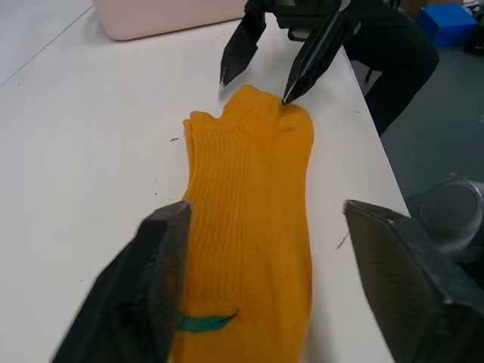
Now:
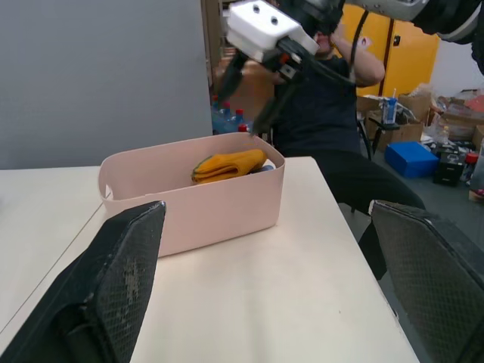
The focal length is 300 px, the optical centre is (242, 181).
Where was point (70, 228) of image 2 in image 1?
[62, 24]
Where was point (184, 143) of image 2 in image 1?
out of view
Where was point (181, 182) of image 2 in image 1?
out of view
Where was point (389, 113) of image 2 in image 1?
out of view
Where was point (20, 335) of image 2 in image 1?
on the gripper
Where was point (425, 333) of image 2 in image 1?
on the gripper
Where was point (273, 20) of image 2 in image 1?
out of view
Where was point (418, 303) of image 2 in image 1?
on the gripper
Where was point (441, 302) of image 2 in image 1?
on the gripper
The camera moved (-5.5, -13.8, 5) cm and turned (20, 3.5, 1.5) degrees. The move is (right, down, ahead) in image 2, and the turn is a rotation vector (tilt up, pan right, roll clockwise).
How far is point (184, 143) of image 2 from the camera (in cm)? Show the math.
Same point in image 1: out of view, so can't triangulate
Estimated depth ≈ 47.7 cm
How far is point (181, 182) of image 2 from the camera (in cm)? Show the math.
Same point in image 1: out of view, so can't triangulate
Estimated depth ≈ 49.4 cm
